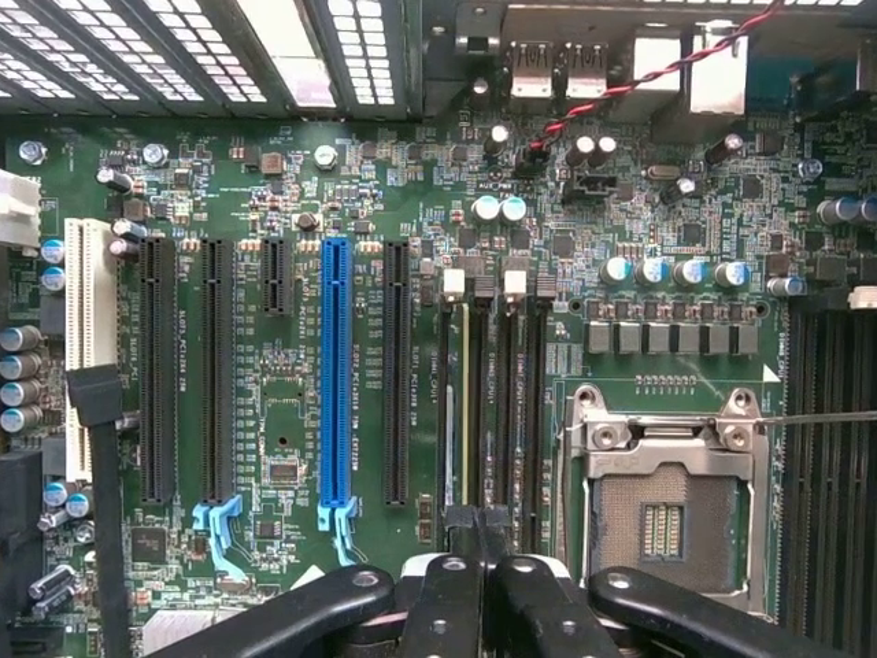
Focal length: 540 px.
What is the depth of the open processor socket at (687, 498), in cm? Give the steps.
Physical size ≈ 6.7 cm
Endpoints: (584, 496), (767, 501)
Size in the image = sqrt((767 - 584)^2 + (501 - 496)^2) = 183 px
Distance from the camera = focal length * physical size / size in the image = 540 * 6.7 / 183 = 19.8 cm
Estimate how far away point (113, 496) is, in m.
0.18
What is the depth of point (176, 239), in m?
0.19
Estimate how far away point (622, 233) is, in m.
0.19
